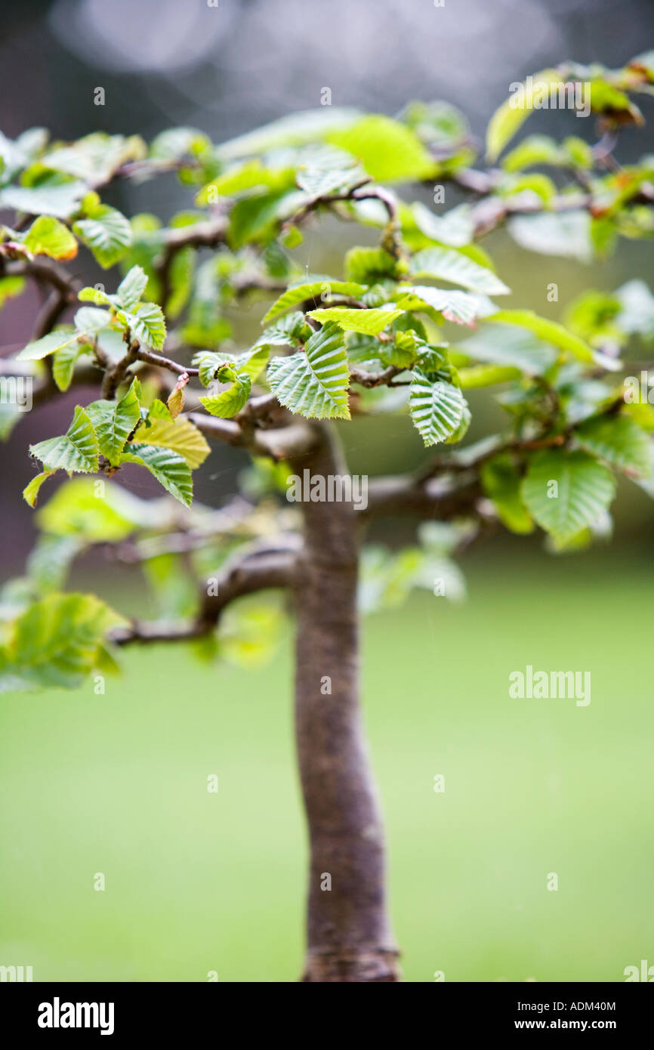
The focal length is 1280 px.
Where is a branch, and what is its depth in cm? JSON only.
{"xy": [228, 590], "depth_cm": 55.4}
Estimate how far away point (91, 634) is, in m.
0.489
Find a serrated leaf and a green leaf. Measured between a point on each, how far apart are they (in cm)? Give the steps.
Serrated leaf: pixel (554, 336), depth ≈ 45.0 cm
Green leaf: pixel (288, 131), depth ≈ 49.3 cm
Gap across the image ≈ 12.7 cm
Depth gap = 49.3 - 45.0 = 4.3 cm
Straight-line distance = sqrt(gap across the image^2 + depth gap^2) = sqrt(12.7^2 + 4.3^2) = 13.4 cm
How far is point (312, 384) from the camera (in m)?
0.372
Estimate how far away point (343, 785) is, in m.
0.517
